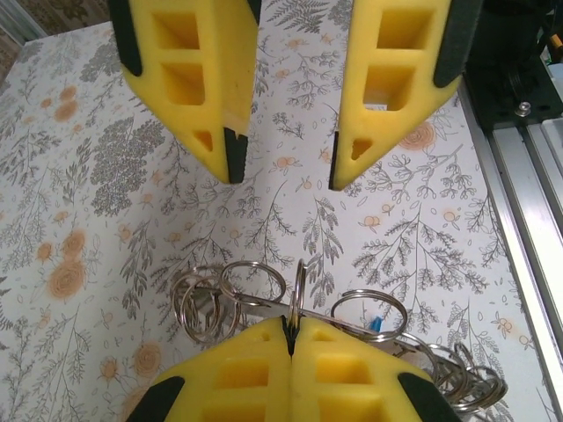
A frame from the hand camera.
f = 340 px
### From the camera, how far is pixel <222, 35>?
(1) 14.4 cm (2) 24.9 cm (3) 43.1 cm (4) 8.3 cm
(4)

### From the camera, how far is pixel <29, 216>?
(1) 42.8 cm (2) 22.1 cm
(1)

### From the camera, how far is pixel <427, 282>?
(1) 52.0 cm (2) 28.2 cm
(2)

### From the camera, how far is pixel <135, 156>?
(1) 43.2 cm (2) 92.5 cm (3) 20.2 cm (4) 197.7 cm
(1)

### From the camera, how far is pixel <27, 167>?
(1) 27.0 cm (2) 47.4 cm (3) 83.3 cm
(2)

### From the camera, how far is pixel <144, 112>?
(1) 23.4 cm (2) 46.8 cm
(2)

